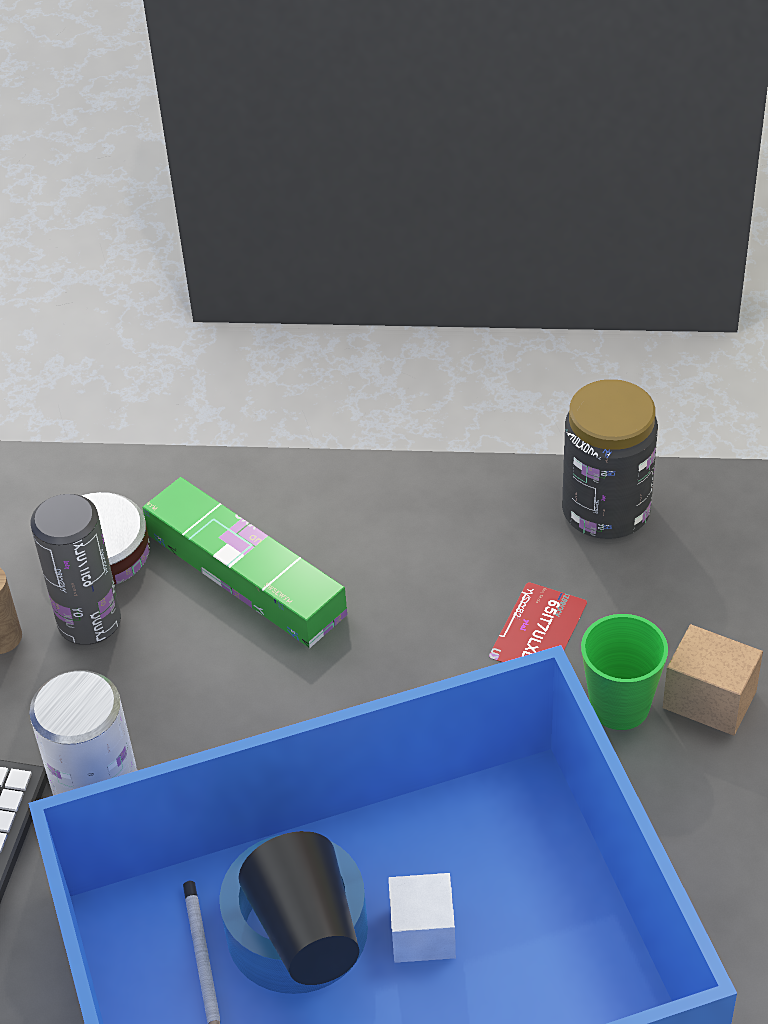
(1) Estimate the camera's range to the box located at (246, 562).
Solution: 5.3 feet
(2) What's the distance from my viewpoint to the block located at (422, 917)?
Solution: 4.6 feet
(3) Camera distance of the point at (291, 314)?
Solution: 10.4 feet
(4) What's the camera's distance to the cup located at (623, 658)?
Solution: 5.1 feet
